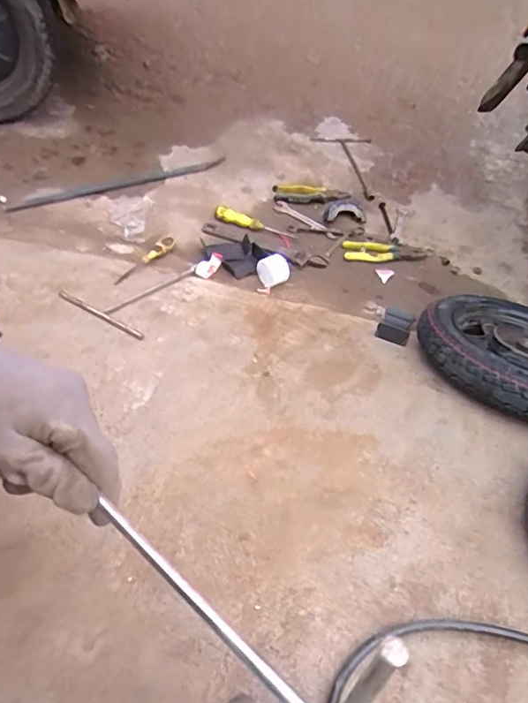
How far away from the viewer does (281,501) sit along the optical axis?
645 millimetres

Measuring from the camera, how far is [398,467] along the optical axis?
0.703m

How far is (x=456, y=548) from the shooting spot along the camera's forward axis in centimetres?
62.6

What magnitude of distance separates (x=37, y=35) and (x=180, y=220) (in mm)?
503

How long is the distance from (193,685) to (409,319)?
74.8 centimetres

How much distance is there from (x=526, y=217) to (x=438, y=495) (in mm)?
904

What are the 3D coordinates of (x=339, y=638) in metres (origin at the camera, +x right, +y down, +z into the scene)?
(0.078, 0.297, 0.525)

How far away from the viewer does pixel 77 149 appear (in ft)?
4.173

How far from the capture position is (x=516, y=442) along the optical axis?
30.40 inches

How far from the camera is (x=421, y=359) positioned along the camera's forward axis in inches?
35.85

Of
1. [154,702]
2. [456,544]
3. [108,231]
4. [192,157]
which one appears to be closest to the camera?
[154,702]

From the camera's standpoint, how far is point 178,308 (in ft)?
3.028

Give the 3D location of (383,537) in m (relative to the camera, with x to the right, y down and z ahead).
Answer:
(0.146, 0.227, 0.622)

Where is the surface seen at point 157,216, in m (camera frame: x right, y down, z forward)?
(-0.242, -0.306, 1.165)

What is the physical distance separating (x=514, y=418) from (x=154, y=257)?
0.723 metres

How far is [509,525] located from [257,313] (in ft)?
1.719

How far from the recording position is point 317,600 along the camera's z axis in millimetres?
550

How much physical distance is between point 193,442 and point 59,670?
300 mm

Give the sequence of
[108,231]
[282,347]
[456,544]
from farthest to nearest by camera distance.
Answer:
[108,231], [282,347], [456,544]

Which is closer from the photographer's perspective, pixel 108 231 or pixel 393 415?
pixel 393 415

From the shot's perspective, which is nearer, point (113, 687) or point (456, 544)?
point (113, 687)

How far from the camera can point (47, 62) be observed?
1181 millimetres

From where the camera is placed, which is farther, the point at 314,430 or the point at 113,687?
the point at 314,430
